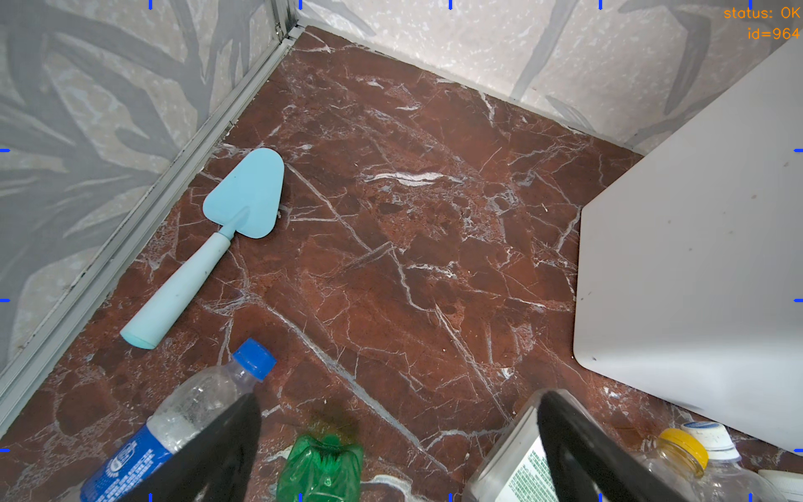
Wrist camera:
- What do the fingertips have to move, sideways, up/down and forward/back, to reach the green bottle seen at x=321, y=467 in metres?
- 0.052 m left, 0.122 m down and 0.049 m forward in the gripper frame.
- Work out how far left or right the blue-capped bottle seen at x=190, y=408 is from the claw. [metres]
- My estimate is 0.140 m left.
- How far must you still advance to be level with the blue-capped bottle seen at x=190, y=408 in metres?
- Roughly 0.065 m.
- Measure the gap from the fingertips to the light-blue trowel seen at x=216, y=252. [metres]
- I'd put it at 0.246 m.
